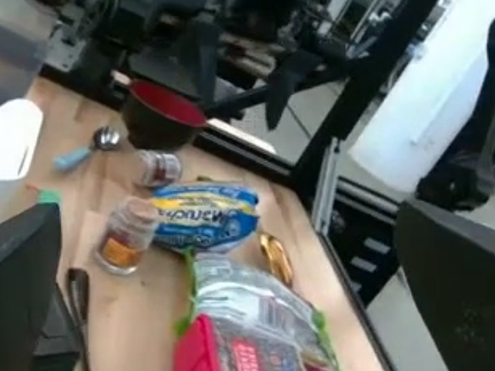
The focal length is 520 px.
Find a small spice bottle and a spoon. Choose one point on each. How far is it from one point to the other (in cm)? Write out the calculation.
Small spice bottle: at (134, 220), depth ≈ 42.3 cm
Spoon: at (105, 135), depth ≈ 63.5 cm
Difference in the image plane ≈ 8.7 cm
Depth difference = 63.5 - 42.3 = 21.2 cm
Total distance = sqrt(difference in the image plane^2 + depth difference^2) = sqrt(8.7^2 + 21.2^2) = 22.9 cm
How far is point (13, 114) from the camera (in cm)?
44.1
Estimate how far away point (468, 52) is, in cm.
354.5
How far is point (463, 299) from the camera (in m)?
0.085
